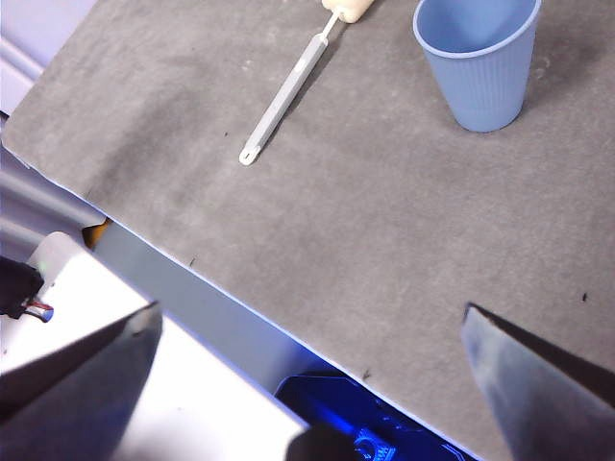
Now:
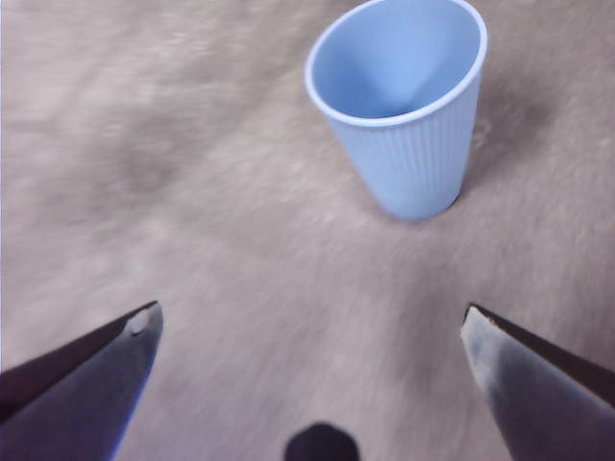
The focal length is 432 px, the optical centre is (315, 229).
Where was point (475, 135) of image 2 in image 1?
[536, 69]
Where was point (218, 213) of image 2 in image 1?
[332, 128]
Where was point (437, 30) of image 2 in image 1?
out of view
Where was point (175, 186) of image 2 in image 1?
[299, 108]
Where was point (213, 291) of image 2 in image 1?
[330, 181]
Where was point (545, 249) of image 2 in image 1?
[577, 153]
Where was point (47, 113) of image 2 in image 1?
[192, 51]
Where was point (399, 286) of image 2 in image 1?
[466, 178]
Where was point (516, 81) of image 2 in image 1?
[576, 26]
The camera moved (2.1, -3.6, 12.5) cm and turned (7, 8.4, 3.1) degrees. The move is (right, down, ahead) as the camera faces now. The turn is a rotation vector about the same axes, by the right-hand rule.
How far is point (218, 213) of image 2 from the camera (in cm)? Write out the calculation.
Same point in image 1: (332, 128)
Lens distortion: small
With the camera's turn undone = (332, 128) rotated by (-7, -8.4, -3.1) degrees = (265, 183)
Disparity in x = 265 - 218 = 47 px
Pixels from centre = 265 - 315 = -50 px
Depth = (focal length · move right - pixels from centre · move ahead) / disparity = (432 · 2.1 - (-50) · 12.5) / 47 = (907.2 - (-625)) / 47 = 1532.2 / 47 = 32.6 cm
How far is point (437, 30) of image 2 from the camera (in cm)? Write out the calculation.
Same point in image 1: out of view, so can't triangulate
Depth ≈ 21.8 cm
